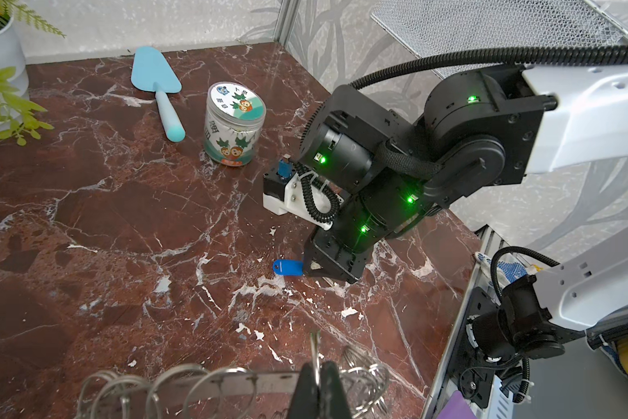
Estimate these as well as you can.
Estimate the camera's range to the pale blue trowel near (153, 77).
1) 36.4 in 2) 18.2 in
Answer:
2
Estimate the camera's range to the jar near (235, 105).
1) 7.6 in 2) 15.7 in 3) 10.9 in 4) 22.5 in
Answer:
2
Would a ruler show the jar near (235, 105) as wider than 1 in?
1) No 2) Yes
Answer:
2
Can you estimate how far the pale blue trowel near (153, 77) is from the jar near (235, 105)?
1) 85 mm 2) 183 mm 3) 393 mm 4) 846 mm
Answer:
2
